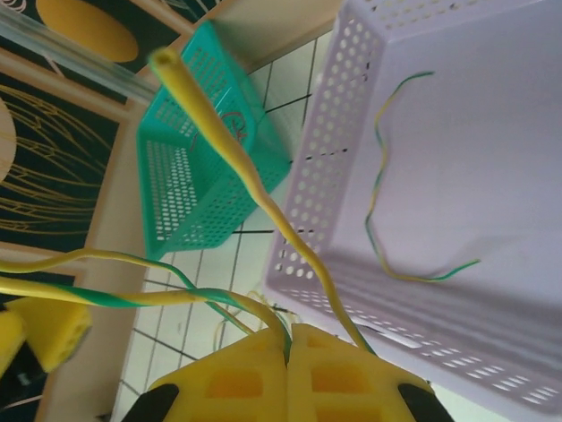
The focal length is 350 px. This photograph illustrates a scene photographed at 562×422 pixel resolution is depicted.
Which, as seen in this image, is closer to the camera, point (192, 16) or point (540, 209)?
point (540, 209)

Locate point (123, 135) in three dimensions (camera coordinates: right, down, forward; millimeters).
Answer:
(-362, -172, 807)

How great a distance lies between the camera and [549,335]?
0.801 ft

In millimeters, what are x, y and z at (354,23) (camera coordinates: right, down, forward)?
(81, -205, 388)

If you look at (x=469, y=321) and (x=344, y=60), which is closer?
(x=469, y=321)

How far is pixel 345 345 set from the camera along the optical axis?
0.254 feet

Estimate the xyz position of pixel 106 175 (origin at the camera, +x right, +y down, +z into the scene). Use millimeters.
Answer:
(-385, -79, 778)

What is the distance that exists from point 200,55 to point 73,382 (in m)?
0.695

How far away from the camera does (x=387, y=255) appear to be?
350 millimetres

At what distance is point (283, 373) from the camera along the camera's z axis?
6.6cm

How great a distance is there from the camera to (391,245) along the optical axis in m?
0.350

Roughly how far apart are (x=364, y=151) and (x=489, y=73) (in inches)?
5.46

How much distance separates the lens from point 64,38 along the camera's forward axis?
705 mm

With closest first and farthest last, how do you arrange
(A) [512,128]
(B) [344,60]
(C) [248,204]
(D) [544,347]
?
(D) [544,347], (A) [512,128], (B) [344,60], (C) [248,204]

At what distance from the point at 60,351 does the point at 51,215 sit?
0.565 meters

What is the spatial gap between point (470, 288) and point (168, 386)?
28.9 centimetres

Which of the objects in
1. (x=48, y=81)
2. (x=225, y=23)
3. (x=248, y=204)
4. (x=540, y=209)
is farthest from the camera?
(x=48, y=81)

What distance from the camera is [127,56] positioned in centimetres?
73.3

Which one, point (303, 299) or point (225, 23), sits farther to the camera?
point (225, 23)

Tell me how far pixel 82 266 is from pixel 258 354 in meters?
0.783

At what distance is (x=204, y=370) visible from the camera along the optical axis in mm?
68

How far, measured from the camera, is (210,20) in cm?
58.9

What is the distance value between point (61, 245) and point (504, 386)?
77.1 cm
